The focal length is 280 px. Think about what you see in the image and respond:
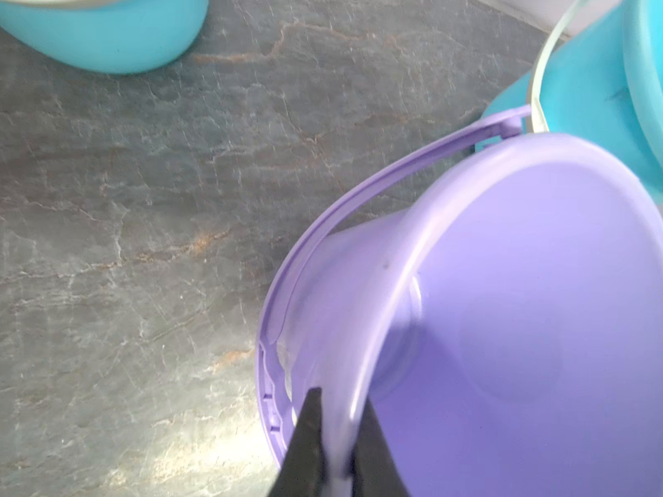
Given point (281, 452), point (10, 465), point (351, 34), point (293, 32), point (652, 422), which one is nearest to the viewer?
point (652, 422)

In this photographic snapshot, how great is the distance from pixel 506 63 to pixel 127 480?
64.3 centimetres

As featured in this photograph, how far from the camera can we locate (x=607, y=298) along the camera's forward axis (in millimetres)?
130

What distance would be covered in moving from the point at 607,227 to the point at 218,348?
10.53 inches

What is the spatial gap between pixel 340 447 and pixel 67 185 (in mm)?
279

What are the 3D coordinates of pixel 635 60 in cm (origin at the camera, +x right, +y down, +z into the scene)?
(21.4, -12.4, 19.8)

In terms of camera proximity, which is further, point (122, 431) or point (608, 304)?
point (122, 431)

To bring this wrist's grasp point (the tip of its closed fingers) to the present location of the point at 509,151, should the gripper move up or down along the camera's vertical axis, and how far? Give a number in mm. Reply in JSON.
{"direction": "up", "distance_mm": 75}

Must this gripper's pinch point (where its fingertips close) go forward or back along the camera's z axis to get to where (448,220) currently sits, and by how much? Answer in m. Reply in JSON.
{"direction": "back", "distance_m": 0.022}

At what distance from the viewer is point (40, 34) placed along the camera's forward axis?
0.581 feet

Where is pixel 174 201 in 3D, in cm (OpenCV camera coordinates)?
(-14.0, -4.0, 24.7)

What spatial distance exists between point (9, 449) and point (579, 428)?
0.360 m

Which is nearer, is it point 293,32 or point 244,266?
point 244,266

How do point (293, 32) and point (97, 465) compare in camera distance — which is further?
point (293, 32)

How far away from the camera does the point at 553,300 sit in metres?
0.144

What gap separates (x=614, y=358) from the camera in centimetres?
13.4

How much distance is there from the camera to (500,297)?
0.162 meters

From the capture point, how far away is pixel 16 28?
17.8cm

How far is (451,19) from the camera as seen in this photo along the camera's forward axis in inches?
15.40

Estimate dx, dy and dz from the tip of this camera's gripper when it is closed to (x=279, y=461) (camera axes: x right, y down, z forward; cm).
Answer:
(-3.1, 7.1, 7.4)

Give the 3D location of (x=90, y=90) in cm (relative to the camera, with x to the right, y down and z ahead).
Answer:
(-20.4, -12.5, 23.2)

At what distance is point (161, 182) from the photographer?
0.245 m

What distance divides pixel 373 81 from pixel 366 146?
0.079 meters

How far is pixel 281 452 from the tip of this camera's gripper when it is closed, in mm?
104

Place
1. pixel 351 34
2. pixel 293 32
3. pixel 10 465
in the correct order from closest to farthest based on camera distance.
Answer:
1. pixel 10 465
2. pixel 293 32
3. pixel 351 34

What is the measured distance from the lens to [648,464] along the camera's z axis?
0.410ft

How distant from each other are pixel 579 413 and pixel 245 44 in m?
0.374
